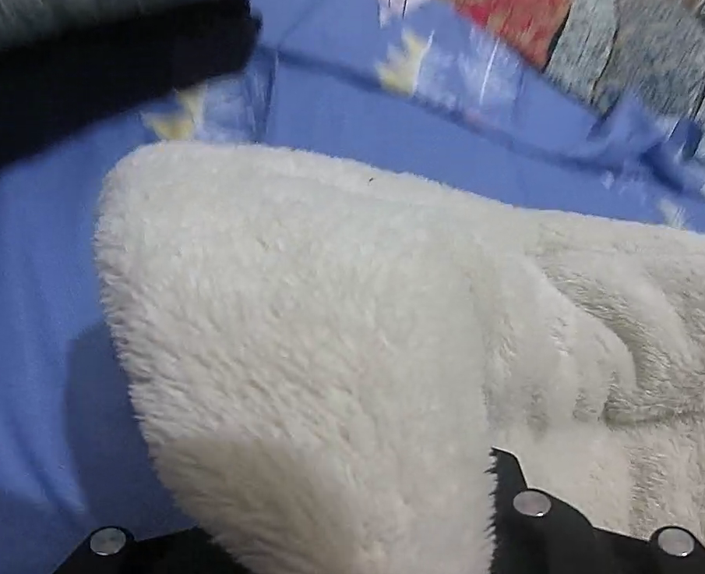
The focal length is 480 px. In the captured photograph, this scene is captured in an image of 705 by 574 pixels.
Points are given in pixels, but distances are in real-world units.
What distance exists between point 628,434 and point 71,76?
0.377 meters

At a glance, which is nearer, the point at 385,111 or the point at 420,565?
the point at 420,565

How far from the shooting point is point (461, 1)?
0.501m

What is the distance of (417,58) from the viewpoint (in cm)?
48.4

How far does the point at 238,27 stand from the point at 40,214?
0.225 meters

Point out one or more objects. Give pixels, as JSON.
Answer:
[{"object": "fleece garment", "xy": [389, 359]}]

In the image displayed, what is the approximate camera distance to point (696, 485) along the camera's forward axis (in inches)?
5.25

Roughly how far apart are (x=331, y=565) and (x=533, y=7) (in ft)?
2.173

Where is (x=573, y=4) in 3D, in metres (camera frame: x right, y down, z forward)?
(0.302, -0.401, 0.534)

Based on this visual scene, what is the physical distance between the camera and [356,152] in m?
0.382

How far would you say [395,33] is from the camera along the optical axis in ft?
1.578

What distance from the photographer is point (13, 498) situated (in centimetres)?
16.7

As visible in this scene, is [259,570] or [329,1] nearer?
[259,570]

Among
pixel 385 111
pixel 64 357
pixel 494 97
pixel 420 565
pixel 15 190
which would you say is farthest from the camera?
pixel 494 97

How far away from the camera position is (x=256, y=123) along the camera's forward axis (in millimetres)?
360

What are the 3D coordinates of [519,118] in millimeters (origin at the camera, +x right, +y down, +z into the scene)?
(192, -197, 509)

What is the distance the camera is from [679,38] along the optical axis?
0.597m

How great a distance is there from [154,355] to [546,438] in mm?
126
